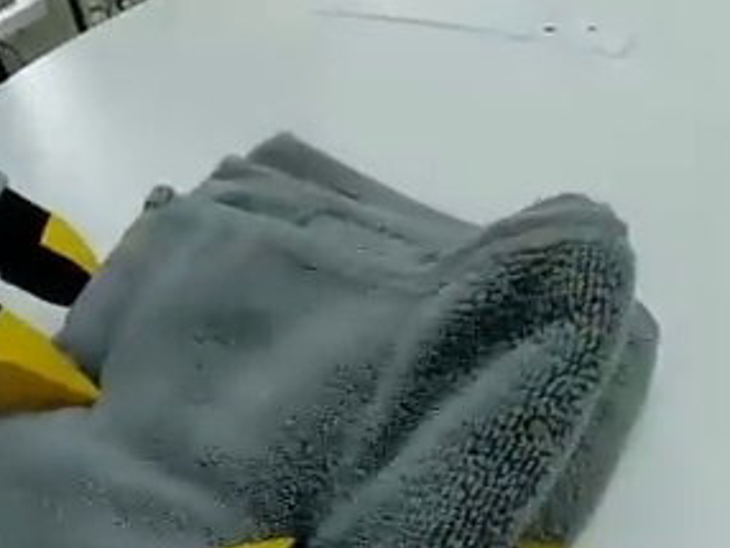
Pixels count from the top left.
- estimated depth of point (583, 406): 98 mm
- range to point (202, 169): 290 mm
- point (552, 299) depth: 107 mm
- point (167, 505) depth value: 128 mm
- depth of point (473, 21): 400 mm
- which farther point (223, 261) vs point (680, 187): Point (680, 187)
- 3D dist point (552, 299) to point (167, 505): 111 mm
